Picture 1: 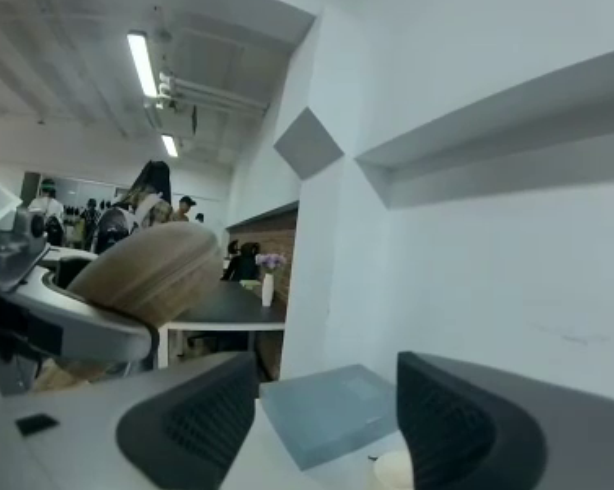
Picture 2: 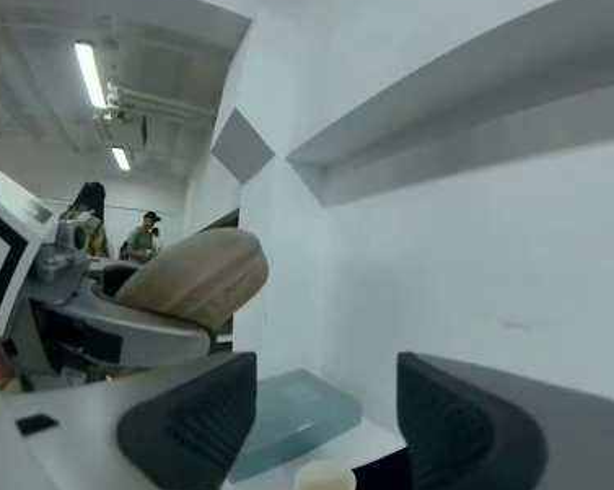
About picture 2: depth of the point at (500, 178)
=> The point at (500, 178) sits about 36.0 centimetres away.
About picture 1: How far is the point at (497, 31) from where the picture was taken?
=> Looks like 30.0 centimetres.
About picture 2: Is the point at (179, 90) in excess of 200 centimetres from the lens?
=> yes
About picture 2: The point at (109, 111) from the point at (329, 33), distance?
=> They're about 326.5 centimetres apart.
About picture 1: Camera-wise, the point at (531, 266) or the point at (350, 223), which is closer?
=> Looks like the point at (531, 266).
